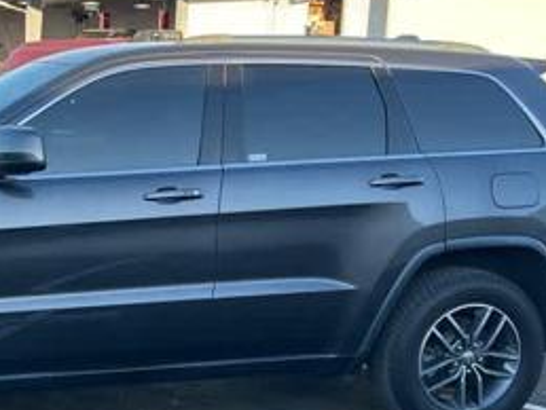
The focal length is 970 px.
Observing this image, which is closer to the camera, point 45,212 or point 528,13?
point 45,212

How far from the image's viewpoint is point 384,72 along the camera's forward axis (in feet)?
16.1

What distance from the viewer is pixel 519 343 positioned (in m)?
5.04

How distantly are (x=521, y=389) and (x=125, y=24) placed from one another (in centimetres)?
3778

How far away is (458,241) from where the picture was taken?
15.9ft

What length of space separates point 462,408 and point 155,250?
1.85 m

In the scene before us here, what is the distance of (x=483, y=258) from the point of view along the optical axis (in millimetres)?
5072

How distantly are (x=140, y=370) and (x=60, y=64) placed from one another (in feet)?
4.74

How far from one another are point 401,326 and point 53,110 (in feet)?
6.43

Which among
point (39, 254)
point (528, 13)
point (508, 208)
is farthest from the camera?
point (528, 13)

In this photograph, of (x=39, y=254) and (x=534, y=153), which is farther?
(x=534, y=153)

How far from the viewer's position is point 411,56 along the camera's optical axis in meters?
5.00

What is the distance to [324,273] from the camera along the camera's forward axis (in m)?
4.54

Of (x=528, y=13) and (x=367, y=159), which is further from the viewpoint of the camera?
(x=528, y=13)

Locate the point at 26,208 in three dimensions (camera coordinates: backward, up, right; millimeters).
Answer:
(-3994, -7, -1028)

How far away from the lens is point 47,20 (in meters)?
42.6

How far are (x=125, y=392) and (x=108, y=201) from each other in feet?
5.36

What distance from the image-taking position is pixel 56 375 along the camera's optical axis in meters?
4.15

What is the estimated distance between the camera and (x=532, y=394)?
5.52 m

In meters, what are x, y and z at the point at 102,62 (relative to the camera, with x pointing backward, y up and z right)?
(-4.35, 0.64, -0.76)

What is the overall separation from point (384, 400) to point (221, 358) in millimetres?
962

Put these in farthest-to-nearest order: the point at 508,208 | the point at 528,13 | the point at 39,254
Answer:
1. the point at 528,13
2. the point at 508,208
3. the point at 39,254

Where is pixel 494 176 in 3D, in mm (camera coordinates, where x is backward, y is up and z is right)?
(-4954, 126, 1048)
